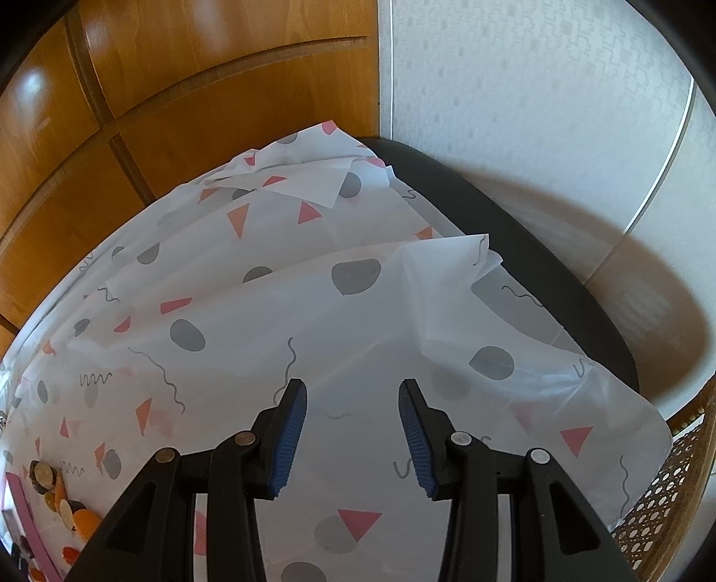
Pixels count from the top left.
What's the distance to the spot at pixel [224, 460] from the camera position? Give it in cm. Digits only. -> 6.4
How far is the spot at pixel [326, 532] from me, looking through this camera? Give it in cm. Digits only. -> 14.0
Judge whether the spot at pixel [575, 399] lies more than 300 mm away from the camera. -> No
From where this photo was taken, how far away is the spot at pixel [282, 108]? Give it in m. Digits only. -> 0.303
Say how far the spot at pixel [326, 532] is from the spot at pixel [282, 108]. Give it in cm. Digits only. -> 47.1
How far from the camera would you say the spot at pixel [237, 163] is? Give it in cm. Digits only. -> 29.0
